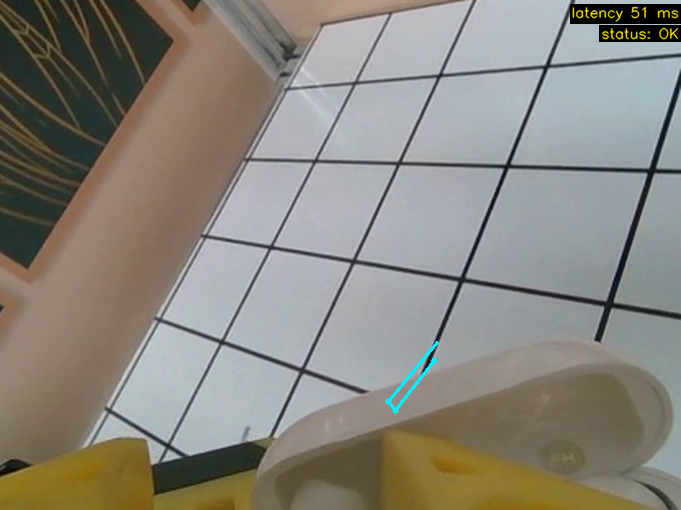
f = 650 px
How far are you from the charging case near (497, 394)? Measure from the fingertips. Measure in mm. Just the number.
34
